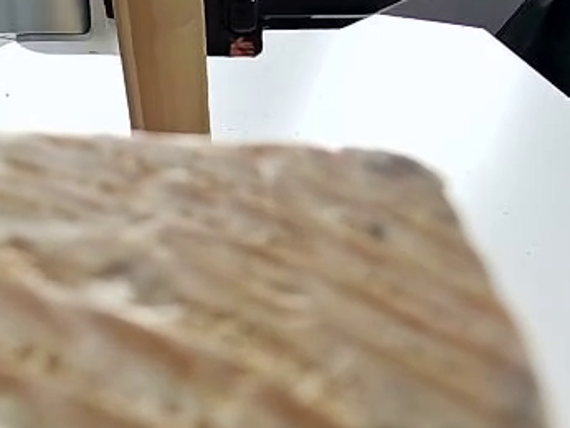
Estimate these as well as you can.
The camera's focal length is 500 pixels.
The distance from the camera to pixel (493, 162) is 579 millimetres.
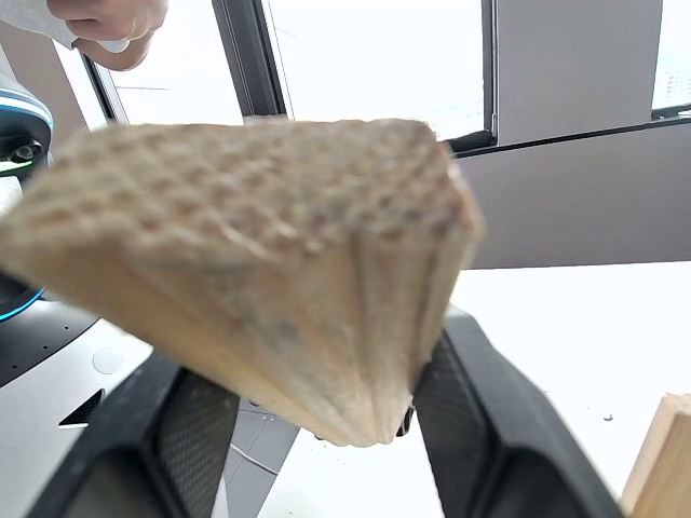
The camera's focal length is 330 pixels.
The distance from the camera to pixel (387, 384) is 73 millimetres.
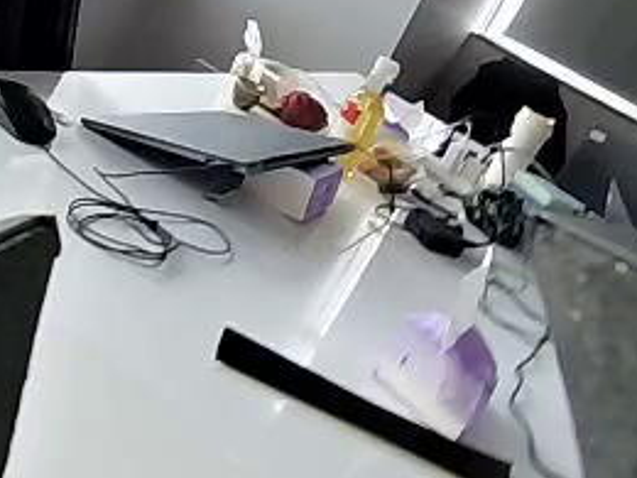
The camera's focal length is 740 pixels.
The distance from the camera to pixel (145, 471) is 462 millimetres.
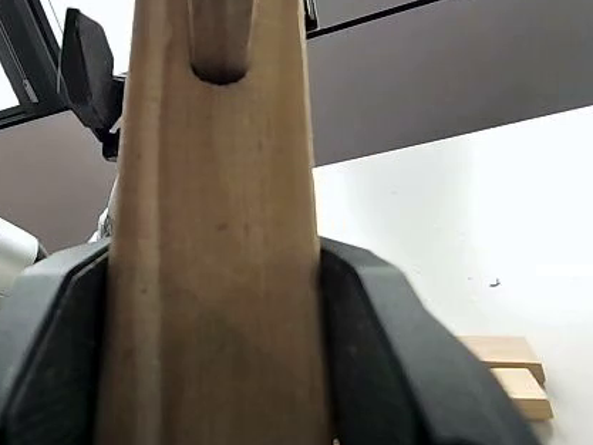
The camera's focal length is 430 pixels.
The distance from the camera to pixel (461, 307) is 475 millimetres.
